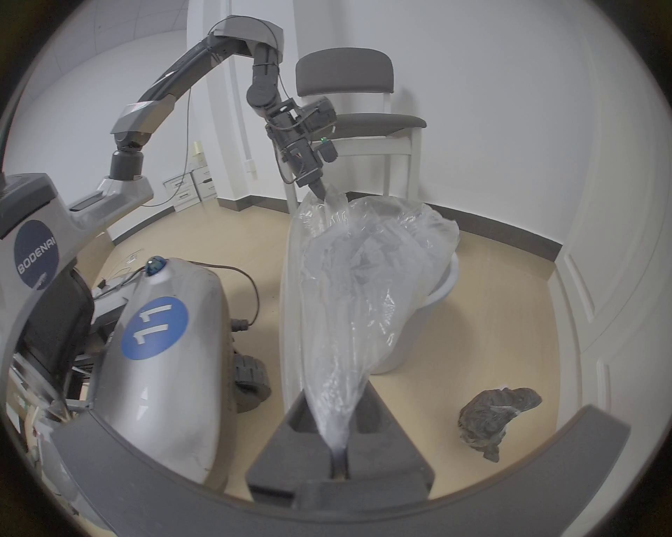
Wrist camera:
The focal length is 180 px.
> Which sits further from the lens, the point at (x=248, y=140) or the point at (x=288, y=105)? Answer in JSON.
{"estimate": "point at (x=248, y=140)"}
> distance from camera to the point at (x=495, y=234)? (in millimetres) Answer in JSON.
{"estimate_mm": 655}
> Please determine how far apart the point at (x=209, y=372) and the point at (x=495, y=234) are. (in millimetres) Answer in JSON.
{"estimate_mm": 1037}
